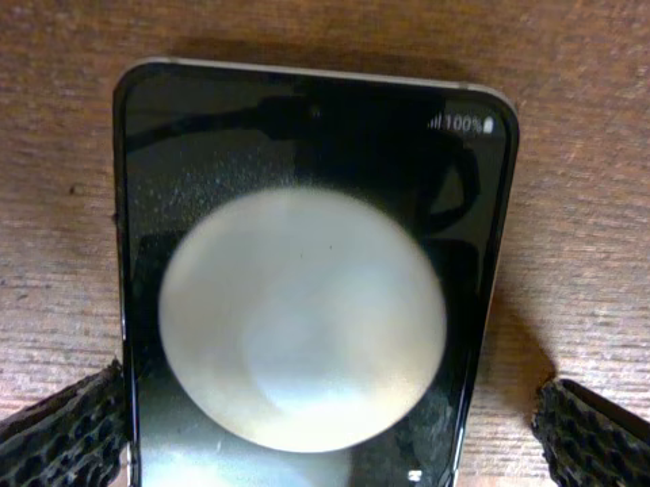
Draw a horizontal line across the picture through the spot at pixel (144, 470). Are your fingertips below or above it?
above
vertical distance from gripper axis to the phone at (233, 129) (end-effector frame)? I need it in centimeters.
up 5.6
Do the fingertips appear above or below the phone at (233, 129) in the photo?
below
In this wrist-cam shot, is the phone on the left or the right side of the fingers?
left
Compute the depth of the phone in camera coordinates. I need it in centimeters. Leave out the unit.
7.9
